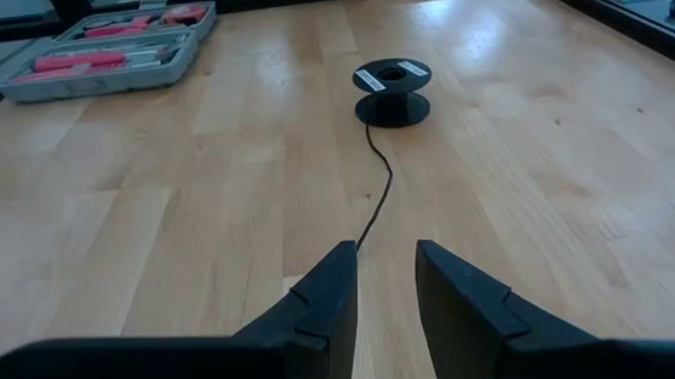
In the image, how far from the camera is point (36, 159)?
0.36m

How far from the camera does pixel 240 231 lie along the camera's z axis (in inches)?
10.49

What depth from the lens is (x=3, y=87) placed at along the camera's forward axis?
0.44 metres

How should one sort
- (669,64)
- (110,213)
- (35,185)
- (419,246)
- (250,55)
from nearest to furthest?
(419,246) < (110,213) < (35,185) < (669,64) < (250,55)

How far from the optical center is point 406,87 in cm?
32.1

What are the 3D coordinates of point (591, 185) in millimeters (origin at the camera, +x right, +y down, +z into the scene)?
(177, -2, 265)

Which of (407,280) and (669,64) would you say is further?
(669,64)

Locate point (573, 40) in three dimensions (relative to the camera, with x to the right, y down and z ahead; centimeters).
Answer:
(27.5, -17.4, 44.5)

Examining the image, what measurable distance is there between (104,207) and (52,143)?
5.37 inches

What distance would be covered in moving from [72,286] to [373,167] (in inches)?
8.44

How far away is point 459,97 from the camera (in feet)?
1.22

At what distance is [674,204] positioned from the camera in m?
0.25

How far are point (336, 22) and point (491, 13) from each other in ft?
0.71

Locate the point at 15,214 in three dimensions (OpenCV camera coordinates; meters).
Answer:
(-0.244, 0.019, 0.302)

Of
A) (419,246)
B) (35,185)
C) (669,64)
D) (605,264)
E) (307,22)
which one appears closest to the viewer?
(419,246)

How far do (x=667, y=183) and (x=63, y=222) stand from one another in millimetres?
426

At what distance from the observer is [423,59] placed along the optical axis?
1.447 feet

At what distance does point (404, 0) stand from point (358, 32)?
0.474 feet

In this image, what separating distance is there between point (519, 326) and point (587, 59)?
17.64 inches

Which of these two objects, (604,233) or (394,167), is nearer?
(604,233)

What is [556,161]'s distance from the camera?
288 millimetres

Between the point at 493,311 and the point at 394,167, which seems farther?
the point at 394,167

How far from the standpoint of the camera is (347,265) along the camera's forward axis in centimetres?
8.7
